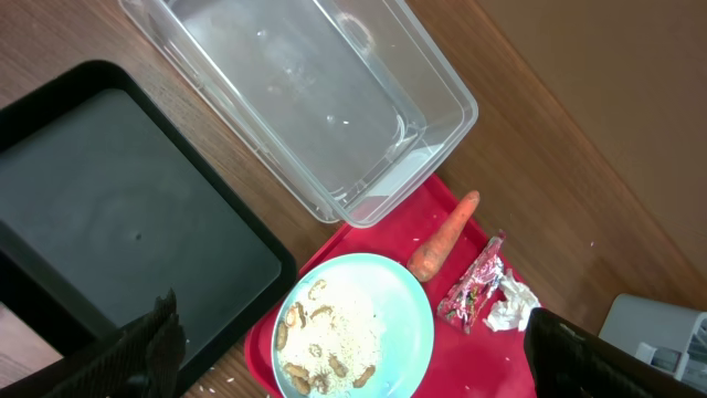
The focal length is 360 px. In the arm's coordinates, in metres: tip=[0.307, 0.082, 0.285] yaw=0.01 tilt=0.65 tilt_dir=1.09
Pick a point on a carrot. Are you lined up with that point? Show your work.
Carrot: pixel (431, 254)
Going straight down, the gripper lands at: (258, 261)
Error right in the picture: about 0.188 m
Error up in the picture: about 0.006 m
Picture right, in the arm's axes = (cos(yaw), sin(yaw)) = (cos(0.01), sin(0.01)) = (1.000, 0.010)
Picture up, in the arm's axes = (-sin(yaw), cos(yaw)) = (-0.010, 1.000)
Move = error right * picture right + error up * picture up = 0.188 * (1.000, 0.010) + 0.006 * (-0.010, 1.000) = (0.188, 0.008) m
Goal = tip + move = (0.307, 0.082) + (0.188, 0.008) = (0.495, 0.090) m
Length of the move = sqrt(0.188^2 + 0.008^2) = 0.188 m
Lined up (within 0.02 m)? 0.188 >= 0.02, so no
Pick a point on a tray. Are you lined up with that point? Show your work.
Tray: pixel (477, 368)
Going straight down, the gripper lands at: (258, 261)
Error right in the picture: about 0.276 m
Error up in the picture: about -0.141 m
Picture right, in the arm's axes = (cos(yaw), sin(yaw)) = (cos(0.01), sin(0.01)) = (1.000, 0.010)
Picture up, in the arm's axes = (-sin(yaw), cos(yaw)) = (-0.010, 1.000)
Move = error right * picture right + error up * picture up = 0.276 * (1.000, 0.010) + (-0.141) * (-0.010, 1.000) = (0.277, -0.138) m
Goal = tip + move = (0.307, 0.082) + (0.277, -0.138) = (0.584, -0.056) m
Length of the move = sqrt(0.277^2 + (-0.138)^2) = 0.309 m
Lined up (within 0.02 m)? 0.309 >= 0.02, so no
